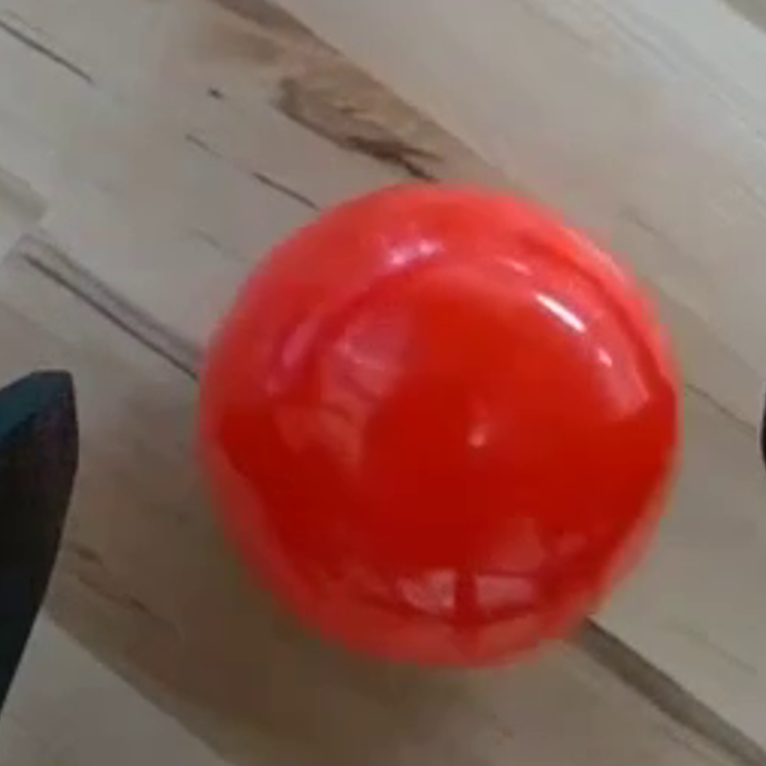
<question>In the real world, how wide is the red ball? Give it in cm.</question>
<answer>5.1</answer>
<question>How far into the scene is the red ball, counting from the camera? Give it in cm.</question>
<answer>9.6</answer>
